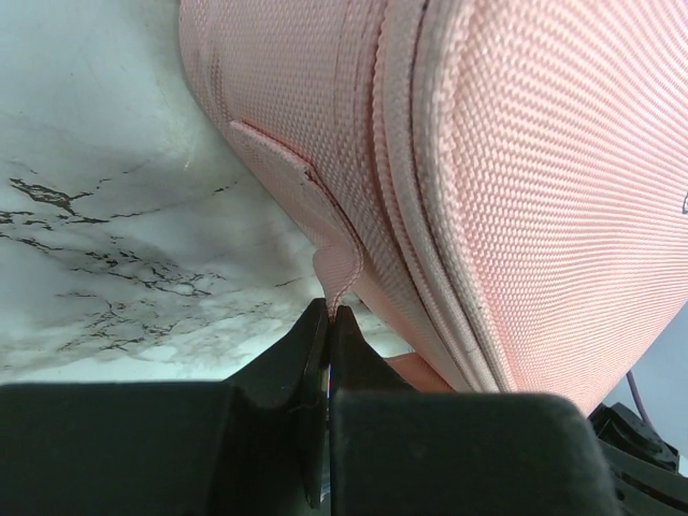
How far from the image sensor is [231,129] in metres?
0.113

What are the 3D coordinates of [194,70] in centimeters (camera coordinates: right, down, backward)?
(-4.1, -5.2, -11.2)

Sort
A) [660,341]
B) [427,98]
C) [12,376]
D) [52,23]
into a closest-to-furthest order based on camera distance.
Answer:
1. [427,98]
2. [52,23]
3. [12,376]
4. [660,341]

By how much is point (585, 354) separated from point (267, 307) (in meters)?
0.122

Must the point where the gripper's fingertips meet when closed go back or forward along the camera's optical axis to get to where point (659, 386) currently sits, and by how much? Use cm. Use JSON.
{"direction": "forward", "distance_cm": 55.8}

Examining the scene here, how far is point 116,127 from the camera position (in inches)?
4.52

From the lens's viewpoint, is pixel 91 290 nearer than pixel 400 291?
No

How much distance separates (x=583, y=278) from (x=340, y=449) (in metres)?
0.103

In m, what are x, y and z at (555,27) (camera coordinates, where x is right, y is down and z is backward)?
(0.033, -0.038, -0.067)

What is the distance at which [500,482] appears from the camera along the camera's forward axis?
29 millimetres

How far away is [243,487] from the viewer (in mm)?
46

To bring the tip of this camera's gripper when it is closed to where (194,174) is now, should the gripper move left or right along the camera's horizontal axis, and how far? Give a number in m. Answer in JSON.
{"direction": "left", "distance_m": 0.043}

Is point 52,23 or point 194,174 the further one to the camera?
point 194,174

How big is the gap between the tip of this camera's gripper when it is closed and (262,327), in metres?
0.049

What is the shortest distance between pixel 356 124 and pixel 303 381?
1.90 inches

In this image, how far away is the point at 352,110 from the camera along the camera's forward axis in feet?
0.238

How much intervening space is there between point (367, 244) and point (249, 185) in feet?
0.228

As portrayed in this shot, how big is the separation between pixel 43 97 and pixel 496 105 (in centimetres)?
10.6

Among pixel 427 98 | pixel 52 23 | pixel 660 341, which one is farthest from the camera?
pixel 660 341

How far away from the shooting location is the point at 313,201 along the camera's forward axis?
0.318 ft

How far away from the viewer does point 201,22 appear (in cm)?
10.3

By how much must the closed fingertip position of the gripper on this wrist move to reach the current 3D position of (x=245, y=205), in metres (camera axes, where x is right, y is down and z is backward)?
(-0.030, -0.039, -0.002)

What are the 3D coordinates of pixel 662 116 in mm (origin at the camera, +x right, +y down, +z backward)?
(76, -35, -100)

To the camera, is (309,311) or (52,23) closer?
(52,23)

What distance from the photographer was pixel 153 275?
143 mm

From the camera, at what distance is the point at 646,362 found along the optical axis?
28.44 inches

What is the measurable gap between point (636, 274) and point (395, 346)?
151 millimetres
